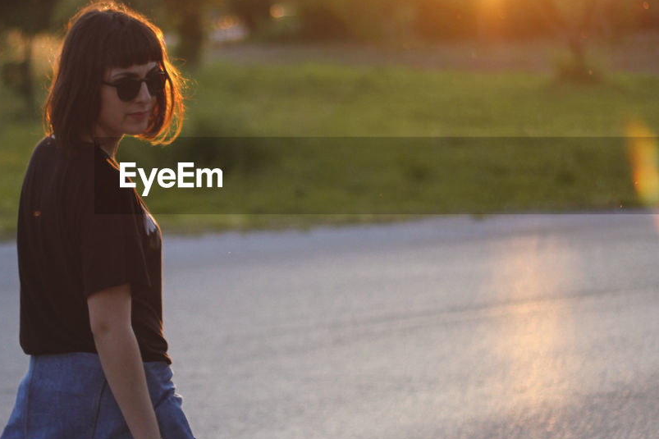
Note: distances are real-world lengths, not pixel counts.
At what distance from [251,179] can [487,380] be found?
852 centimetres

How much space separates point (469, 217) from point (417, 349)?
508 centimetres

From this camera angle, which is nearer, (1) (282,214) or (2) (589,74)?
(1) (282,214)

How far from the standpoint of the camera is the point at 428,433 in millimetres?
4482

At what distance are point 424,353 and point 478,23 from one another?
2686 centimetres

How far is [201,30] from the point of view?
89.6 feet

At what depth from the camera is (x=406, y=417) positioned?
4.72 m

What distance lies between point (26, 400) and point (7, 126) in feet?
51.6

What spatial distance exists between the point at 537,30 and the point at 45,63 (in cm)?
1283

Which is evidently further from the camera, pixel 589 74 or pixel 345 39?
pixel 345 39

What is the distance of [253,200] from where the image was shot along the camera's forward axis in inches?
473

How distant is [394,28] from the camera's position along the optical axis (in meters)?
35.5

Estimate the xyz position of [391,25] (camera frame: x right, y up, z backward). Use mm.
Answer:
(2243, 6978, -35571)

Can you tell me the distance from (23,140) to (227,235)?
7311mm

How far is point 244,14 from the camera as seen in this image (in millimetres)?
43443

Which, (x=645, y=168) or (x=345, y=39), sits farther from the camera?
(x=345, y=39)

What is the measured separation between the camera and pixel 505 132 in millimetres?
17367

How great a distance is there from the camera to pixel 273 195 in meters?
12.3

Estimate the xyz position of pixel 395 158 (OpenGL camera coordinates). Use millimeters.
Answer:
(976, 911, -14854)

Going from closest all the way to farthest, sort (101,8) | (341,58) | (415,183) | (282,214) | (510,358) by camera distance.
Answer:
(101,8) < (510,358) < (282,214) < (415,183) < (341,58)

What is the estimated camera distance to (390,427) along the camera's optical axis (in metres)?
4.58

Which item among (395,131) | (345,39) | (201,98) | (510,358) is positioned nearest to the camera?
(510,358)

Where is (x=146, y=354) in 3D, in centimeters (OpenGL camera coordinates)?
(-40, -30, -216)
